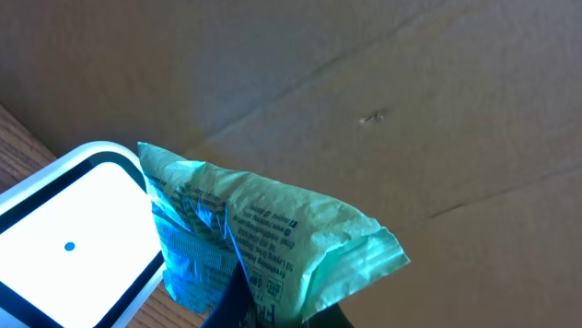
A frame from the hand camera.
**How far away from the viewer does the spot at <146, 52> sit in meters?**
0.192

**Identify whichever of the spot at <317, 16> and the spot at <363, 298> lies farther from the camera.**
spot at <363, 298>

**Guess how far the spot at <332, 81> is from the lens. (Unit: meters)**
0.187

